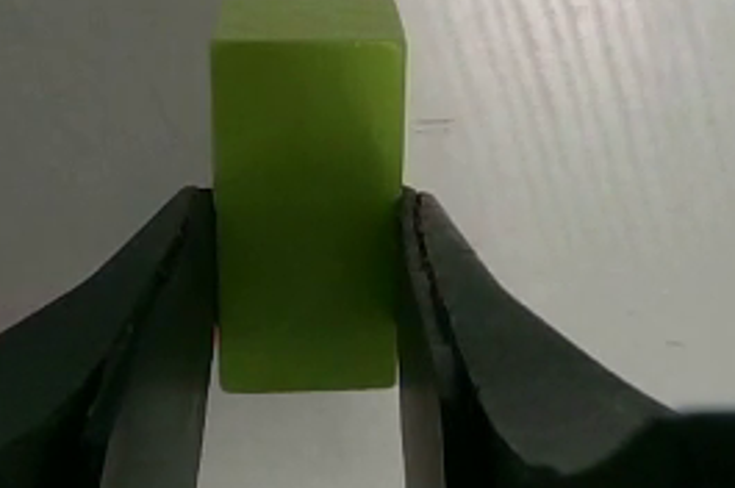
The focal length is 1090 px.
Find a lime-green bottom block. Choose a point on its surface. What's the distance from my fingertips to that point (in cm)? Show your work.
Where the fingertips would meet: at (309, 221), depth ≈ 14.9 cm
Lime-green bottom block: at (309, 67), depth ≈ 13.2 cm
Ahead = object depth - fingertip depth = 13.2 - 14.9 = -1.7 cm
Right of the fingertips ≈ 0.1 cm
Down from the fingertips ≈ -2.0 cm
Straight-line distance = √(ahead² + right² + down²) = √((-1.7)² + 0.1² + (-2.0)²) = 2.6 cm
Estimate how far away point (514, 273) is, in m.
0.218
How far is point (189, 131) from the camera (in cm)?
20.7
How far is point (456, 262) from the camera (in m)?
0.115
